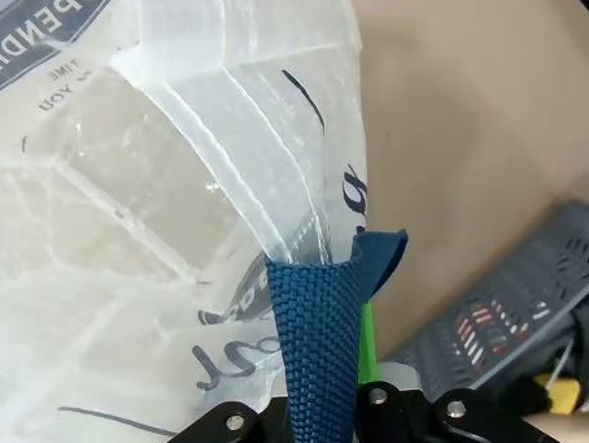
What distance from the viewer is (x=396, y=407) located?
0.098 m

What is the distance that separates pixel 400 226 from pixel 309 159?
298 mm

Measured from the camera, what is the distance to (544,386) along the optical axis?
14.59 inches

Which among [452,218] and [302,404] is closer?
[302,404]

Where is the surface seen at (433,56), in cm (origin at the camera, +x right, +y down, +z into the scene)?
(10.9, -13.0, 34.1)

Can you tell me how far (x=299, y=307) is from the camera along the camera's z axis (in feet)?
0.258

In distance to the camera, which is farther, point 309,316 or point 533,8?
point 533,8

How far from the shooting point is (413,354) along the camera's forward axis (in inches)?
14.60

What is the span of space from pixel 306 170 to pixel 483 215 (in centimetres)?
31.9

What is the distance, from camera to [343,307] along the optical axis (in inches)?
3.16

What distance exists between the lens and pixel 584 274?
0.257 m

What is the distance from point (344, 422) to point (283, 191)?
4.6 centimetres

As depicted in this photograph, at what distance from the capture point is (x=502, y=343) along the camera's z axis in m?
0.277

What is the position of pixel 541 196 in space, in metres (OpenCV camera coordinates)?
(0.209, -0.022, 0.358)

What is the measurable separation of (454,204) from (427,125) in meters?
0.068

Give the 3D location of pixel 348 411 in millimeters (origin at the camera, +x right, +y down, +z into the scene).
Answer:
(10, 37, 86)

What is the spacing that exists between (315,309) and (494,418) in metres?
0.048

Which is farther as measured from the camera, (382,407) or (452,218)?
(452,218)

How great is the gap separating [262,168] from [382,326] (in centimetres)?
34.1

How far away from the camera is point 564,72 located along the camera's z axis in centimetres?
33.1

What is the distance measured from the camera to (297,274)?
77 mm
